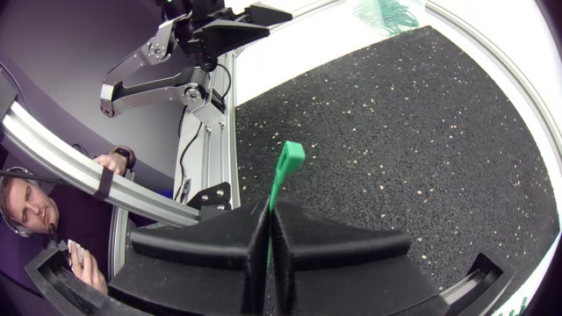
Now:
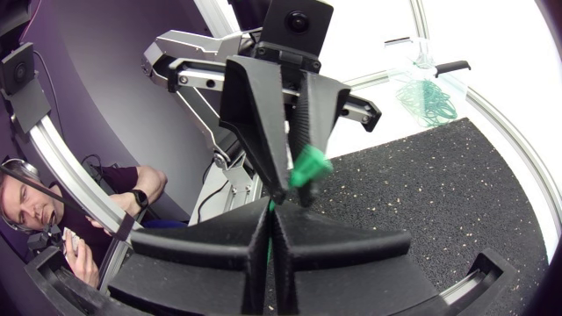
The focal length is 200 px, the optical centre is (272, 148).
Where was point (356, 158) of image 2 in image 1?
[322, 70]
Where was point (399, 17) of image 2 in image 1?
out of view
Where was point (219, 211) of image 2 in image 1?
[199, 156]
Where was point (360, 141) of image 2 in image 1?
[323, 56]
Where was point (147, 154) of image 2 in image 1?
[121, 133]
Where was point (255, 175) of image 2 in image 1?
[226, 105]
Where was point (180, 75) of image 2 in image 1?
moved
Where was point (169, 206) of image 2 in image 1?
[156, 178]
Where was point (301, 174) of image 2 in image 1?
moved
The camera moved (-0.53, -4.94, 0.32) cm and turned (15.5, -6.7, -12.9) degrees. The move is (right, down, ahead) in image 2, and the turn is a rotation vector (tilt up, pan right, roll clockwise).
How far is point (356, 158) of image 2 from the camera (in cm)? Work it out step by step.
In image 1: (322, 70)
Lens distortion: too large to triangulate
Estimated depth ≈ 42.7 cm
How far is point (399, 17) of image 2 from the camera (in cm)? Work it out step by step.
In image 1: out of view, so can't triangulate
Estimated depth ≈ 51.6 cm
